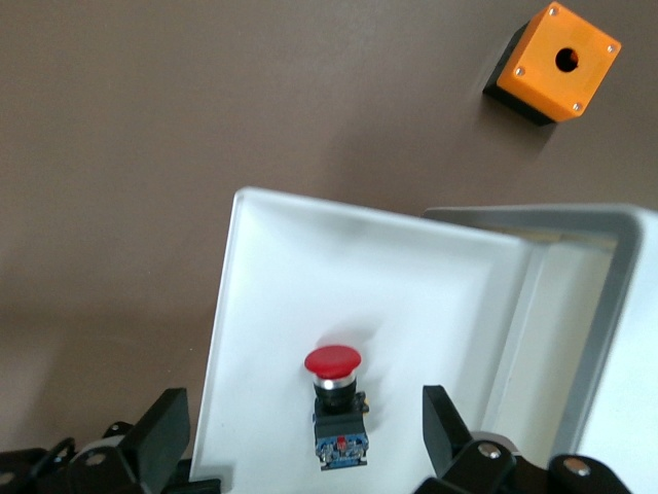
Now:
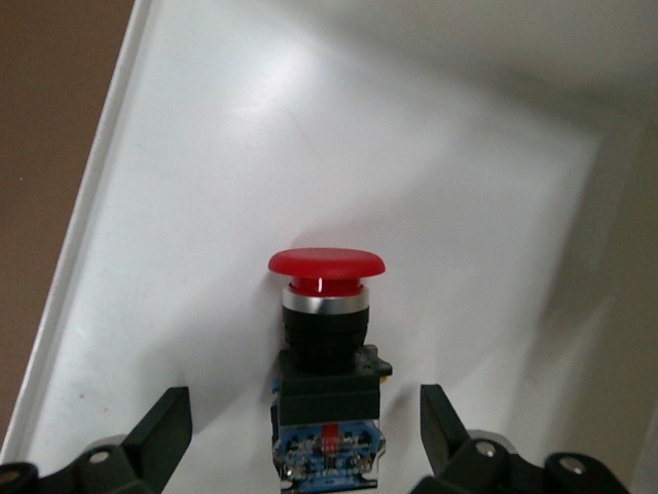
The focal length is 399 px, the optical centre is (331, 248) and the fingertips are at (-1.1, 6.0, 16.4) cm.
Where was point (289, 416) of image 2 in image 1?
[321, 434]
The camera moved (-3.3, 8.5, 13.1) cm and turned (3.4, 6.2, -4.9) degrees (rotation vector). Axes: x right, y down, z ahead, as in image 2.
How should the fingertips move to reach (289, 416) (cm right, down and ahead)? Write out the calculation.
Same point in image 1: (321, 434)
Lens distortion: small
Corrected for the turn = (321, 434) rotated by (-3.4, -6.2, 4.9) degrees = (259, 462)
Shift in y = 462 - 416 = 46 px
Pixels from centre = 462 - 248 = 214 px
Depth = (focal length × move down - pixels from centre × move ahead) / shift = (399 × 8.5 - 214 × 13.1) / 46 = (3391.5 - 2803.4) / 46 = 588.1 / 46 = 12.8 cm
Right of the camera = (x - centre x) × depth / focal length = (289 - 331) × 12.8 / 399 = -1.3 cm
Down from the camera = (y - centre y) × depth / focal length = (416 - 248) × 12.8 / 399 = 5.4 cm
From the fingertips = (right, down, depth) - fingertips = (-1.3, 5.4, 12.8) - (-1.1, 6.0, 16.4) = (-0.2, -0.6, -3.6) cm
If I closed now, would that point be between the fingertips? maybe
